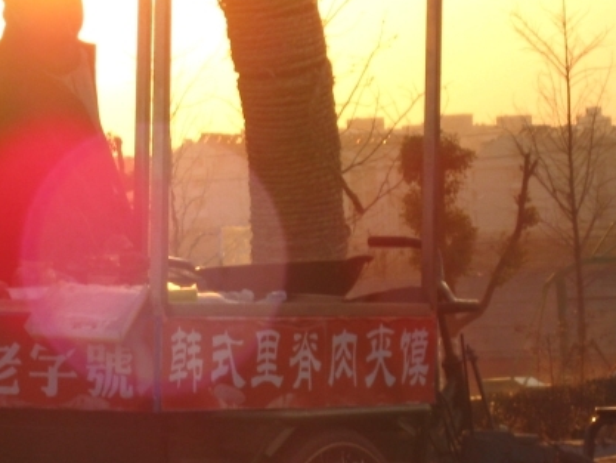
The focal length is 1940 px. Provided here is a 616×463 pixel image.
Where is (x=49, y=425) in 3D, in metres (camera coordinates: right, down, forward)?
(-0.65, 0.49, 4.82)

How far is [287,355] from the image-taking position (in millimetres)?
4928

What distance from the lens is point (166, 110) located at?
184 inches

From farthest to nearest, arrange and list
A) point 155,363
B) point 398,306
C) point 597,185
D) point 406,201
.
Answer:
1. point 597,185
2. point 406,201
3. point 398,306
4. point 155,363

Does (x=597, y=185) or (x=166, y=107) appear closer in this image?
(x=166, y=107)

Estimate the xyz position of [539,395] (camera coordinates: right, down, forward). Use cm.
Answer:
(265, 188, 2250)

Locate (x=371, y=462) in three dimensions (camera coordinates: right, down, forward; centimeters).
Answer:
(17, 63, 532)

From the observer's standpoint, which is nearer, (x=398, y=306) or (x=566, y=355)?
(x=398, y=306)

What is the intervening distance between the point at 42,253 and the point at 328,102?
3.84 m

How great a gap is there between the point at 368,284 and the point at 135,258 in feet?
5.02

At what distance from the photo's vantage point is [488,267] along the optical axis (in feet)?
195

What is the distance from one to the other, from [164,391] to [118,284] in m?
0.40

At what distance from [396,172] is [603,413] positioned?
13.6m

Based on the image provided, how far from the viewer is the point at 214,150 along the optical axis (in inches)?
460

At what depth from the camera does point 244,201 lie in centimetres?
993

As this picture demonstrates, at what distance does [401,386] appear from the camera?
5.39 m

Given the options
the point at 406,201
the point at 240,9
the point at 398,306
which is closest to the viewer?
the point at 398,306

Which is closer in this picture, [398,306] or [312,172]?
[398,306]

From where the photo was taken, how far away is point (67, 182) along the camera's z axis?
517 cm

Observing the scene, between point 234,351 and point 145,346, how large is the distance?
27 cm

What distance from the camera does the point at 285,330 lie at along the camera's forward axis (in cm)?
493

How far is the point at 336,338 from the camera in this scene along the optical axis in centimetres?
509

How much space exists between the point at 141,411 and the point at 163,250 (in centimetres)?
40
